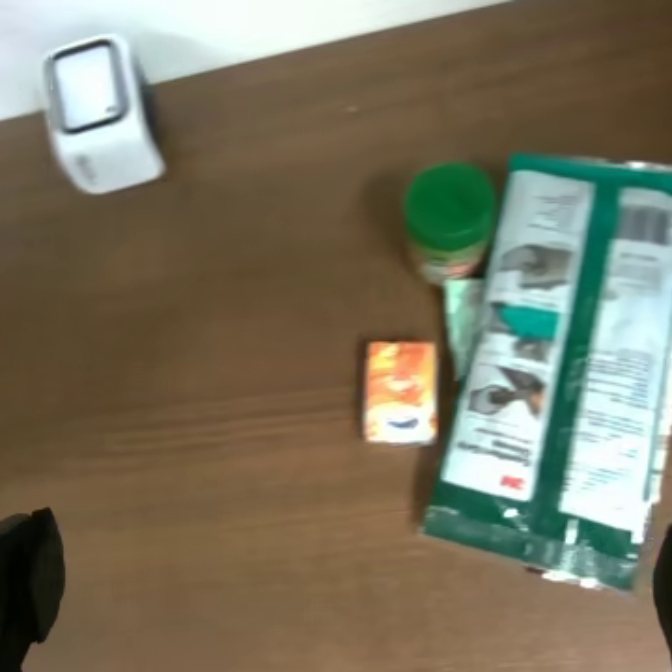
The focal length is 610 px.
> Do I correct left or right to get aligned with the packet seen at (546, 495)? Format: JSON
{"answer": "right"}
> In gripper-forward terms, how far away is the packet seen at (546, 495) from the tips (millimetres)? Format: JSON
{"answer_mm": 247}
